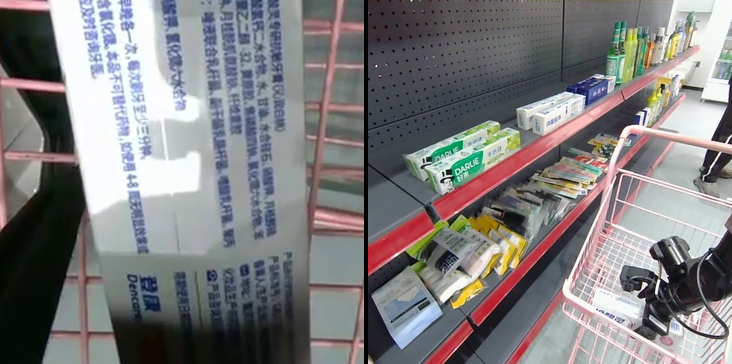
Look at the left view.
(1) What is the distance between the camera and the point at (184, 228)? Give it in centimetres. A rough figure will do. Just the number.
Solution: 8
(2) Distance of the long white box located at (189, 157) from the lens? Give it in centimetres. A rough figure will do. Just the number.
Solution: 8
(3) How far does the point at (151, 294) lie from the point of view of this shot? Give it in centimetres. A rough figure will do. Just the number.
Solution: 8
